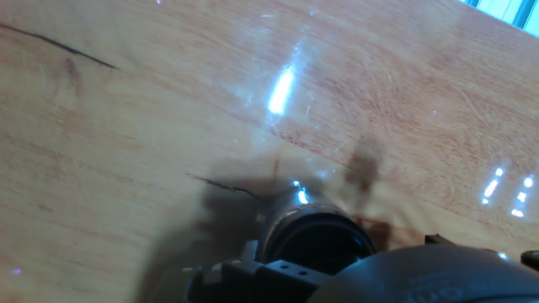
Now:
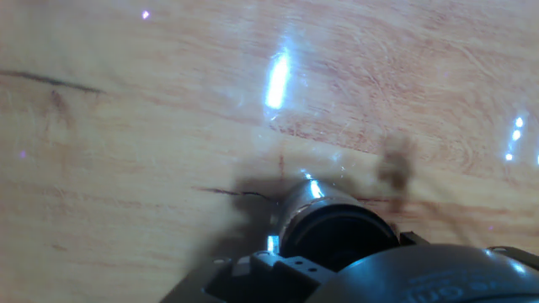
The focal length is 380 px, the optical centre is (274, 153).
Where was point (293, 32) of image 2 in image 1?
[308, 46]
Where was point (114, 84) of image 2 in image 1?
[130, 63]
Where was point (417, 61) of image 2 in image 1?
[418, 95]
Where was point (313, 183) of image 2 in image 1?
[302, 190]
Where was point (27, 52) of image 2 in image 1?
[51, 16]
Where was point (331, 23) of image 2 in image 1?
[345, 45]
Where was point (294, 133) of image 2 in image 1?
[293, 141]
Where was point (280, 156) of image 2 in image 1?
[276, 160]
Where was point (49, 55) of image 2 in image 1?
[72, 22]
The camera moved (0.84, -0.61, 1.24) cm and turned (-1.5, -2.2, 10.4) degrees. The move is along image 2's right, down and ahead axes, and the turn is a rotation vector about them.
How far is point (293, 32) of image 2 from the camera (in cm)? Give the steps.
Same point in image 1: (308, 46)
Lens distortion: small
Without the rotation = (308, 46) rotated by (1.5, 2.2, -10.4) degrees = (302, 29)
Parallax in x = 302 - 293 = 9 px, too small to triangulate
Depth by eye ≈ 30.0 cm
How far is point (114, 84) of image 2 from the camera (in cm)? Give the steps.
Same point in image 1: (130, 63)
Lens distortion: small
Without the rotation = (130, 63) rotated by (1.5, 2.2, -10.4) degrees = (131, 80)
Parallax in x = 131 - 114 = 17 px
Pixels from centre = 131 - 274 = -143 px
Depth = (focal length · move right - pixels from centre · move ahead) / parallax = (380 · 0.84 - (-143) · 1.24) / 17 = (319.2 - (-177.32)) / 17 = 496.52 / 17 = 29.2 cm
